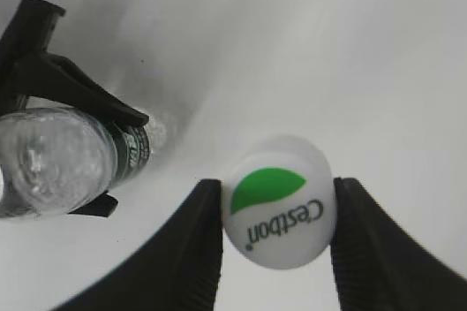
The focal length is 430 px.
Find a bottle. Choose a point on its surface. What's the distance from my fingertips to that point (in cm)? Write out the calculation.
Where the fingertips would meet: pixel (278, 211), depth ≈ 12.1 cm
Bottle: pixel (62, 157), depth ≈ 21.0 cm
Forward = object depth - fingertip depth = 21.0 - 12.1 = 8.9 cm
Right of the fingertips ≈ -10.5 cm
Down from the fingertips ≈ -0.7 cm
Distance = √(forward² + right² + down²) = √(8.9² + (-10.5)² + (-0.7)²) = 13.8 cm
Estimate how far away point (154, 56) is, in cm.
33.0
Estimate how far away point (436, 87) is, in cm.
29.3
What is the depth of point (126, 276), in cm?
7.4
